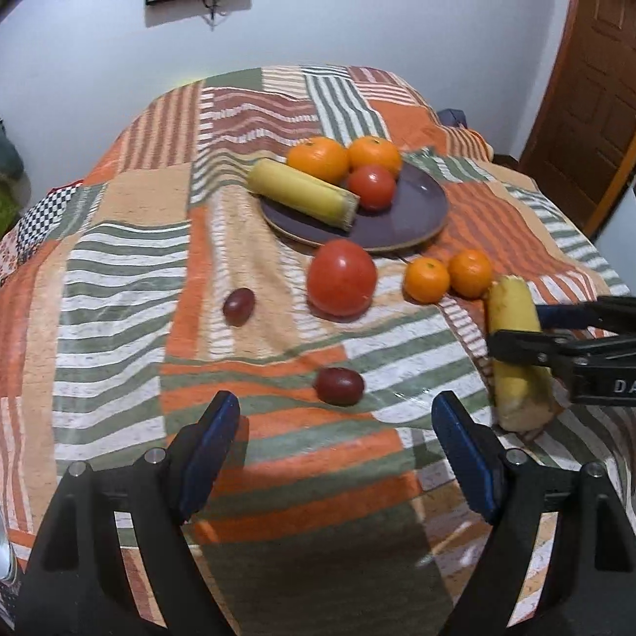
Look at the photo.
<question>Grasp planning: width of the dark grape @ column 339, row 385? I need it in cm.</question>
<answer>2.8 cm.</answer>
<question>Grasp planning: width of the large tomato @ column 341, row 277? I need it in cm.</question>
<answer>4.5 cm.</answer>
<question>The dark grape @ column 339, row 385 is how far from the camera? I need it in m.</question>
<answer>0.157 m.</answer>
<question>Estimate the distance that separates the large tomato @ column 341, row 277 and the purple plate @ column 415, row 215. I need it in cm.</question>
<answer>14.4 cm.</answer>
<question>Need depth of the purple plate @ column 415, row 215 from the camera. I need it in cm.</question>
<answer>27.9 cm.</answer>
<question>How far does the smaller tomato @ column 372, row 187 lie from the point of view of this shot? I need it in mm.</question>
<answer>262 mm.</answer>
